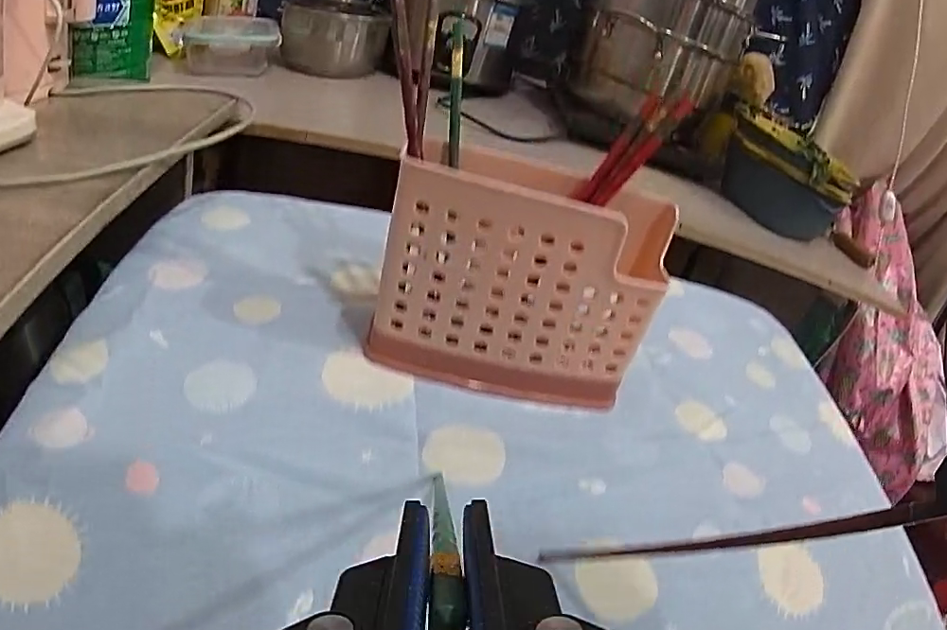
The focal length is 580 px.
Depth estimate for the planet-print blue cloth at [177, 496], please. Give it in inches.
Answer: 11.0
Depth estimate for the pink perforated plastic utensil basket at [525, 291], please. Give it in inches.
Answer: 14.0
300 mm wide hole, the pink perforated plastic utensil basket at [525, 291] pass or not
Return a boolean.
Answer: True
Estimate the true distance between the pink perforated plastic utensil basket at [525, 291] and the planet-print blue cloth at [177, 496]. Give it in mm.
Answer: 235
